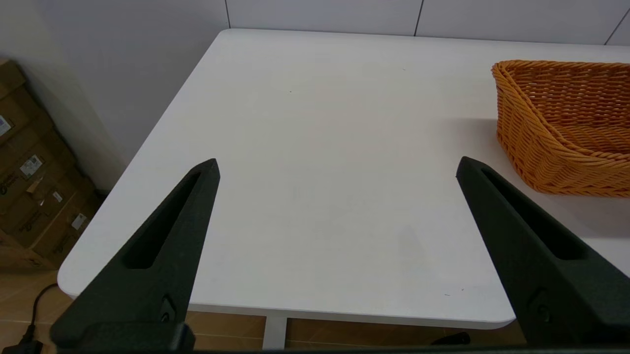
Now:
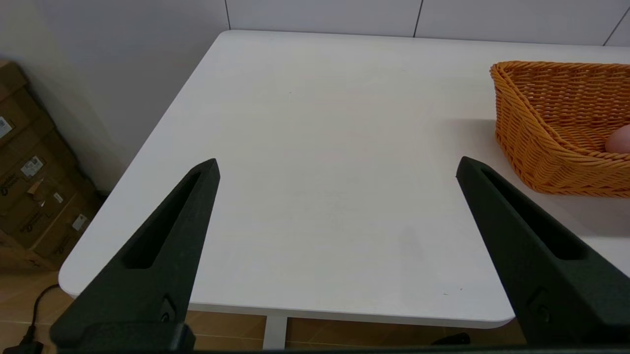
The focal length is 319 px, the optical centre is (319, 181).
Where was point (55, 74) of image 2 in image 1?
[54, 73]
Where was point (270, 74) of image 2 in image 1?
[271, 73]
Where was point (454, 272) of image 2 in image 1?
[455, 273]
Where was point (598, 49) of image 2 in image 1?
[600, 49]
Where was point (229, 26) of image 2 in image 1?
[229, 25]
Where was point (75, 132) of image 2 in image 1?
[74, 130]
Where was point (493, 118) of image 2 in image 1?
[494, 117]
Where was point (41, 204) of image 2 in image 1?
[40, 203]
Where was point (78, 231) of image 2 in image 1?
[77, 230]
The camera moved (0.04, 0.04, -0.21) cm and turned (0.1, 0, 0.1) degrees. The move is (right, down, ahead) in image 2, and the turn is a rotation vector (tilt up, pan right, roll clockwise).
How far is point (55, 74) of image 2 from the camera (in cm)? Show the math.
Match in image 1: (54, 73)
Lens distortion: small
With the camera's turn undone = (54, 73) rotated by (-0.1, 0, -0.1) degrees = (54, 74)
Shift in x = 54 - 55 = -1 px, too small to triangulate
Estimated depth: about 76.7 cm
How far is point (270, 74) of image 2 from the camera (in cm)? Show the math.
Match in image 1: (271, 73)
Lens distortion: small
With the camera's turn undone = (271, 73) rotated by (-0.1, 0, -0.1) degrees = (271, 74)
Shift in x = 271 - 270 = 1 px, too small to triangulate
Estimated depth: about 55.0 cm
